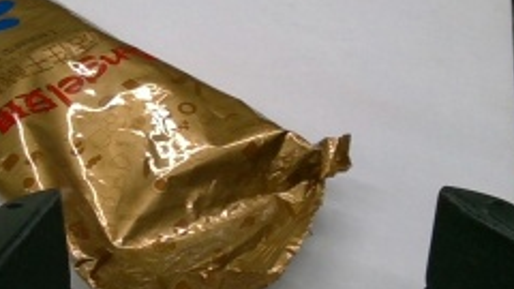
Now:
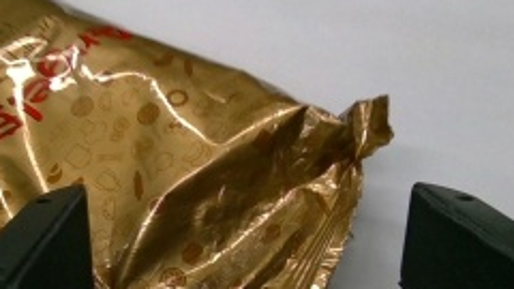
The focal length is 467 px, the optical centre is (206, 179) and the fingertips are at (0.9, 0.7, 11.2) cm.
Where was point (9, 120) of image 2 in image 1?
[46, 101]
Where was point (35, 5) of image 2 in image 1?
[75, 21]
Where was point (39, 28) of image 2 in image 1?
[79, 39]
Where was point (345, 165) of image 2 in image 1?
[311, 185]
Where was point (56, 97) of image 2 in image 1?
[87, 91]
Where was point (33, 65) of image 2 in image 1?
[70, 64]
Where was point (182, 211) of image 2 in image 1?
[179, 193]
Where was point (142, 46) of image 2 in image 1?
[162, 67]
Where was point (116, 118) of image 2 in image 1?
[135, 116]
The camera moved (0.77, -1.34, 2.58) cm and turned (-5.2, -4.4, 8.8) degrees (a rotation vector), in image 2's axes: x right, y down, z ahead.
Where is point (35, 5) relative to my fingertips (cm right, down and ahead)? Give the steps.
In image 1: (75, 21)
Lens distortion: small
Corrected for the turn = (75, 21) rotated by (5.2, 4.4, -8.8) degrees = (83, -4)
Parallax in x = 83 - 35 = 48 px
Pixels from centre = 83 - 206 = -123 px
Depth = (focal length * move right - pixels from centre * move ahead) / parallax = (467 * 0.77 - (-123) * 2.58) / 48 = (359.59 - (-317.34)) / 48 = 676.93 / 48 = 14.1 cm
Right of the camera = (x - centre x) * depth / focal length = (35 - 206) * 14.1 / 467 = -5.2 cm
Down from the camera = (y - centre y) * depth / focal length = (5 - 179) * 14.1 / 467 = -5.3 cm
From the fingertips = (right, down, depth) - fingertips = (-5.2, -5.3, 14.1) - (0.9, 0.7, 11.2) = (-6.1, -6.0, 2.9) cm
If I closed now, would that point be between the fingertips? no
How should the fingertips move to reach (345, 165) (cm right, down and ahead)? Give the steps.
In image 1: (311, 185)
Lens distortion: small
Corrected for the turn = (311, 185) rotated by (5.2, 4.4, -8.8) degrees = (346, 123)
Parallax in y = 123 - 165 = -42 px
Pixels from centre = 123 - 179 = -56 px
Depth = (focal length * move down - pixels from centre * move ahead) / parallax = (467 * (-1.34) - (-56) * 2.58) / (-42) = (-625.78 - (-144.48)) / (-42) = -481.3 / (-42) = 11.5 cm
Right of the camera = (x - centre x) * depth / focal length = (345 - 206) * 11.5 / 467 = 3.4 cm
Down from the camera = (y - centre y) * depth / focal length = (165 - 179) * 11.5 / 467 = -0.3 cm
From the fingertips = (right, down, depth) - fingertips = (3.4, -0.3, 11.5) - (0.9, 0.7, 11.2) = (2.5, -1.0, 0.3) cm
If I closed now, would that point be between the fingertips? maybe
